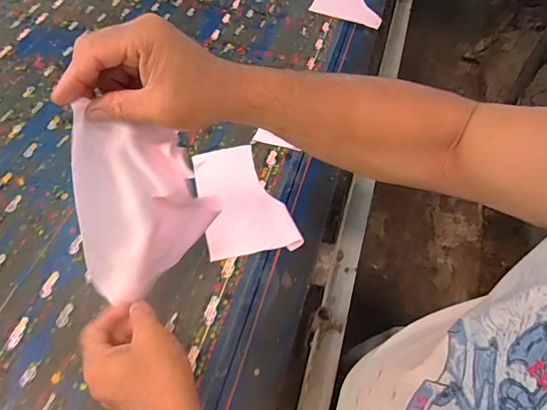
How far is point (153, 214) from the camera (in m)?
0.362
